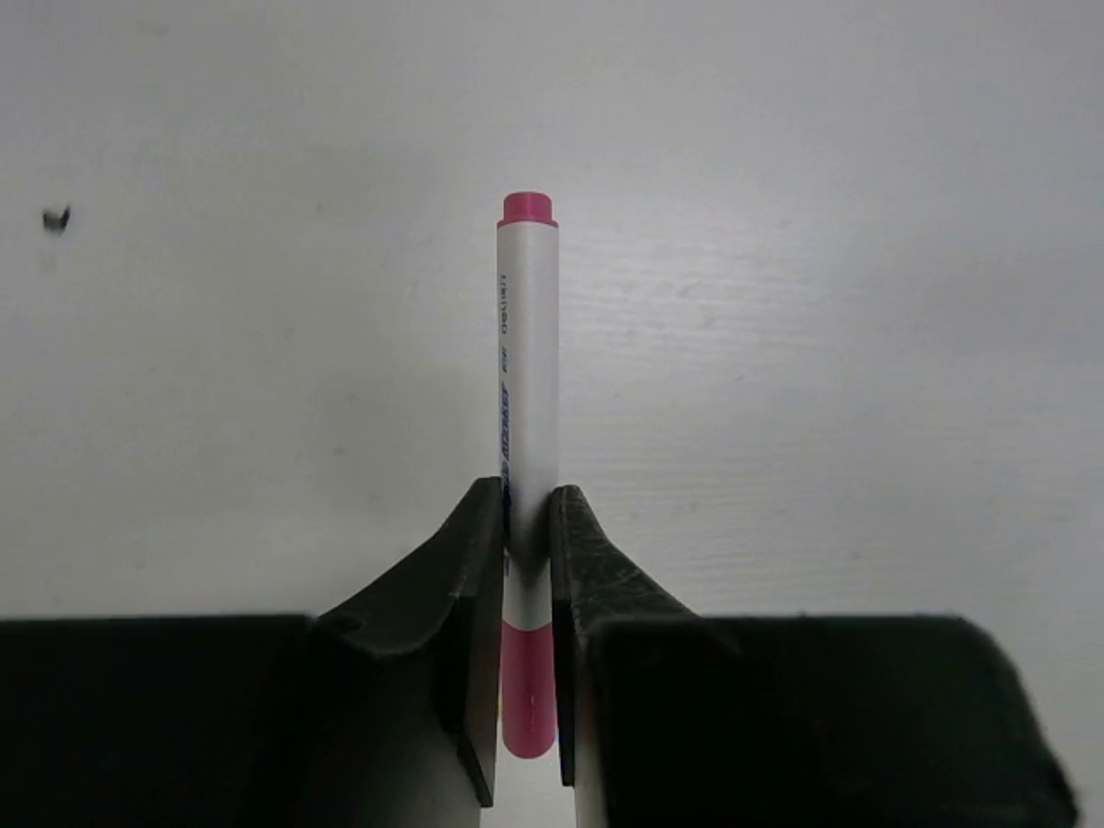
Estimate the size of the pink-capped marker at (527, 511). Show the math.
True size ~ 11.8 cm
Endpoints: (527, 194), (527, 756)
Size in the image = 756 - 194 = 562 px
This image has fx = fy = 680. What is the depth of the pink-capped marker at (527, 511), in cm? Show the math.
Distance from the camera = focal length * true size / size in the image = 680 * 11.8 / 562 = 14.3 cm
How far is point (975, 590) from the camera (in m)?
0.267
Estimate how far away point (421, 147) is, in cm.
24.0
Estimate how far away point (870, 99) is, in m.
0.268
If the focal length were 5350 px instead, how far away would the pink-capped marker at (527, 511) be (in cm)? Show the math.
Distance from the camera = focal length * true size / size in the image = 5350 * 11.8 / 562 = 112.3 cm
